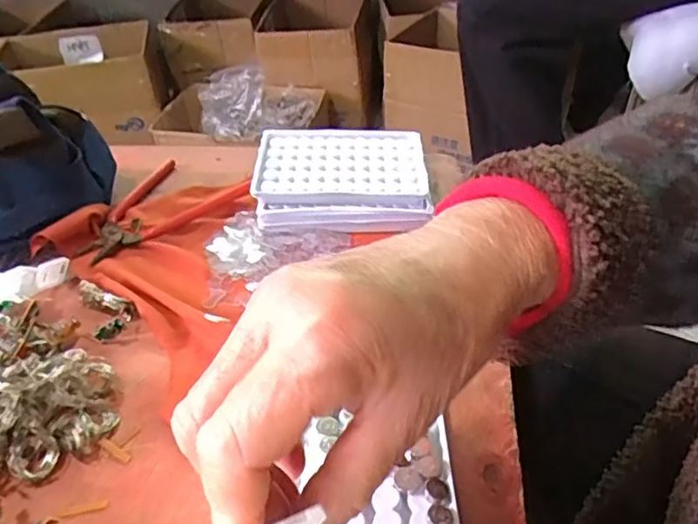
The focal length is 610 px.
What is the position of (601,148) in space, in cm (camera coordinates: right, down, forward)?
(11.3, -5.1, 27.1)

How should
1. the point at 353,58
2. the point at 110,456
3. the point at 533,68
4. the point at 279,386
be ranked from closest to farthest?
the point at 279,386, the point at 110,456, the point at 533,68, the point at 353,58

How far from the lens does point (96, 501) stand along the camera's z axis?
0.290m

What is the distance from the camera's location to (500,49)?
3.696ft

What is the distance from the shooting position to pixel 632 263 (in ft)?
0.759

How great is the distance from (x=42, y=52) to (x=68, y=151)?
1560 millimetres

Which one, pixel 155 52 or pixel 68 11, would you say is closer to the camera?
pixel 155 52

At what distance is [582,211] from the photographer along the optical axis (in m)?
0.222

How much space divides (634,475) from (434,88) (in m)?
1.122

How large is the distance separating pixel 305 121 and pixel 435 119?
32.4 centimetres

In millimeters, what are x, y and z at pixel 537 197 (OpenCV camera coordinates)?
(73, -25, 235)

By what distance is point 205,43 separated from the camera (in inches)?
68.97

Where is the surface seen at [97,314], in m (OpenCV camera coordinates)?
(-0.166, 0.035, 0.400)

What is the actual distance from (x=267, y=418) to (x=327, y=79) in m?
1.546

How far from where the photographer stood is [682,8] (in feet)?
3.119

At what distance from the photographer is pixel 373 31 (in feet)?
5.840

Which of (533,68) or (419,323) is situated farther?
(533,68)

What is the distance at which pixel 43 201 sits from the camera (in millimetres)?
463

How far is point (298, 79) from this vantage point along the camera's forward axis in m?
1.632

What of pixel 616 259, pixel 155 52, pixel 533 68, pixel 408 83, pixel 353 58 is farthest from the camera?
pixel 155 52

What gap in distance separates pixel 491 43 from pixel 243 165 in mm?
775

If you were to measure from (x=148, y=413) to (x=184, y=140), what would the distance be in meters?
1.265
